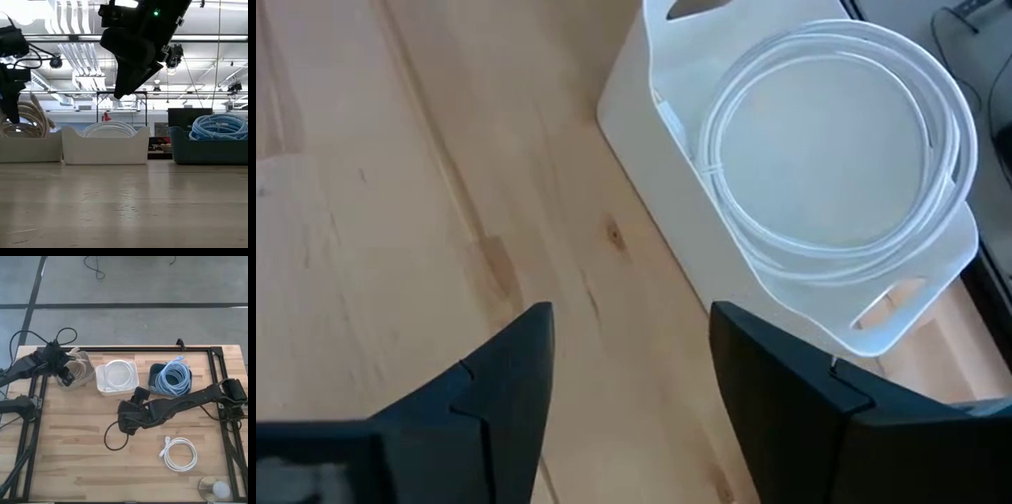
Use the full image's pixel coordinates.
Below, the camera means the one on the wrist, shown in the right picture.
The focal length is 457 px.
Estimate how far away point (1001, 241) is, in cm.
193.8
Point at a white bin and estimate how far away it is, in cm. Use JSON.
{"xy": [826, 156], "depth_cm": 29.8}
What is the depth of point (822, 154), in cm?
29.8
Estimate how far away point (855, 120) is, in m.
0.269
